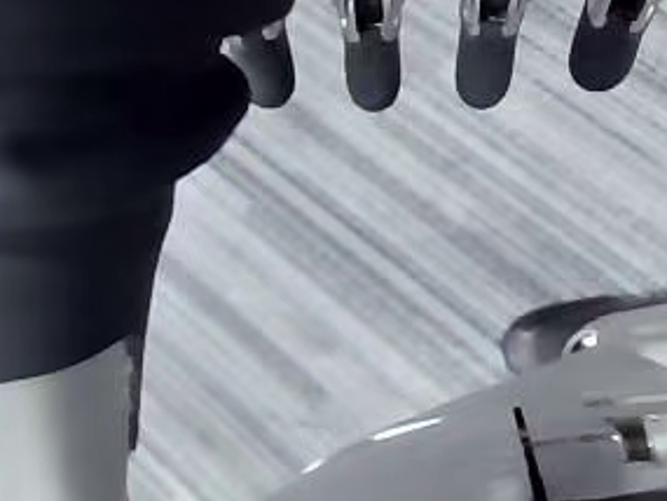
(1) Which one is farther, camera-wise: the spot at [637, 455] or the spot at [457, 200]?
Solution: the spot at [457, 200]
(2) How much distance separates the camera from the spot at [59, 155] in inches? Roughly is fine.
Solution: 2in
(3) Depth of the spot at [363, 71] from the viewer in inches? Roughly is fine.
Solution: 7in
